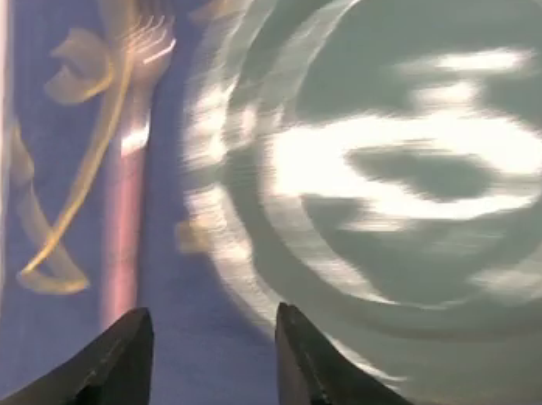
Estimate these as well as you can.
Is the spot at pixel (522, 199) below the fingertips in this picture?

no

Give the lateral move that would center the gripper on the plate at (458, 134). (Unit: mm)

right by 95

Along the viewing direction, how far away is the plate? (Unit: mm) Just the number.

246

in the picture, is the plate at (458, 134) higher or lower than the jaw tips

higher

